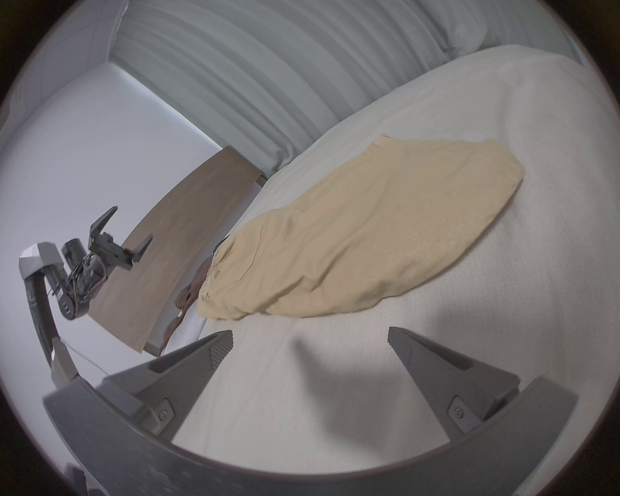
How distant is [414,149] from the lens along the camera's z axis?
0.152 meters

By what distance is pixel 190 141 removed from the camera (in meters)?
1.032

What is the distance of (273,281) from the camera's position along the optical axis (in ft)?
0.483

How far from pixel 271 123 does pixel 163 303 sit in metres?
1.329

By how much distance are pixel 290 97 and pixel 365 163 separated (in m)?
1.015

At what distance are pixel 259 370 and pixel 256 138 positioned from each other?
1382 millimetres

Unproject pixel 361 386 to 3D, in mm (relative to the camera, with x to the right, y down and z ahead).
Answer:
(27, 70, 69)

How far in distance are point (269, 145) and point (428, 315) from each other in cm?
136.8

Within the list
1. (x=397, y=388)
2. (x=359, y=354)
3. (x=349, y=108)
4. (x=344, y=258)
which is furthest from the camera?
(x=349, y=108)

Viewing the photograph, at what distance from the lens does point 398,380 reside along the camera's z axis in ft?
0.200

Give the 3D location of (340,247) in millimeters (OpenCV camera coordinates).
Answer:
(20, -1, 106)

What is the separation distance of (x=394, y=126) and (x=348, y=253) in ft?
1.039

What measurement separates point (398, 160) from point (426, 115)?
160 mm

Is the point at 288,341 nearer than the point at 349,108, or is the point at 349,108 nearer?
the point at 288,341

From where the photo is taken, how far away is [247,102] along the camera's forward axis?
34.91 inches

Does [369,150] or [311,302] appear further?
[369,150]

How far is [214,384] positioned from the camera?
0.512ft

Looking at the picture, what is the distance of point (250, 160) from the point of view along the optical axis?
1210mm

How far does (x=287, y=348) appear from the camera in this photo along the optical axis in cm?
12.2

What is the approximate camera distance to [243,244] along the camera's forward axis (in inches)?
12.97

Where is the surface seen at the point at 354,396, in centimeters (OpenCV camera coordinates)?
(2.3, 7.6, 6.7)

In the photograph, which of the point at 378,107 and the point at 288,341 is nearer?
the point at 288,341

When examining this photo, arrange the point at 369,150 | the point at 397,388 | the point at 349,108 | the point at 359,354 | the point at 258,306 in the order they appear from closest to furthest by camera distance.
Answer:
the point at 397,388
the point at 359,354
the point at 258,306
the point at 369,150
the point at 349,108
